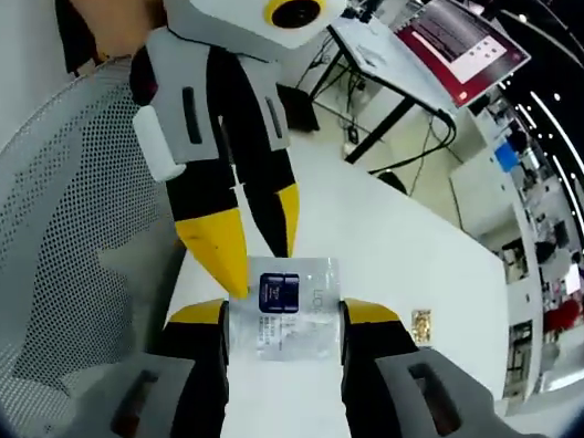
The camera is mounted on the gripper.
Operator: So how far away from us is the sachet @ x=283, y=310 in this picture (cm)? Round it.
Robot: 12 cm
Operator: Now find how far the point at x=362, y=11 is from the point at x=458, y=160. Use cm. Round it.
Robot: 319 cm
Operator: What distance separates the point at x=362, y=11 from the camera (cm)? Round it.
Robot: 86 cm
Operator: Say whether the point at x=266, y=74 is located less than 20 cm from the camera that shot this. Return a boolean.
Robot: true
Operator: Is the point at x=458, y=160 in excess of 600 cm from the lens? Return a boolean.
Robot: false
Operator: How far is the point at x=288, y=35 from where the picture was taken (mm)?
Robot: 91 mm
